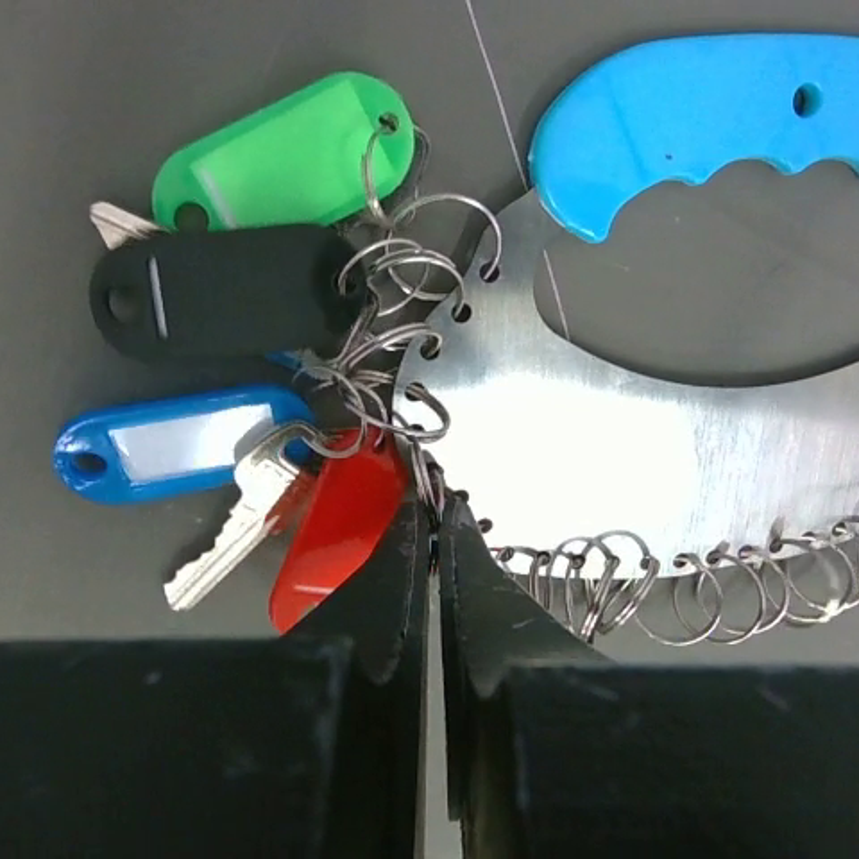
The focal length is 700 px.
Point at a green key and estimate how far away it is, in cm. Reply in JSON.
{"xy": [285, 165], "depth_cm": 12.2}
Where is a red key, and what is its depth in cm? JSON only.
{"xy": [357, 496], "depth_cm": 13.9}
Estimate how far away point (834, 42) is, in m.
0.138
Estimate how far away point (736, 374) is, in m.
0.164
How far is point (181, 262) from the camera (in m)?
0.119
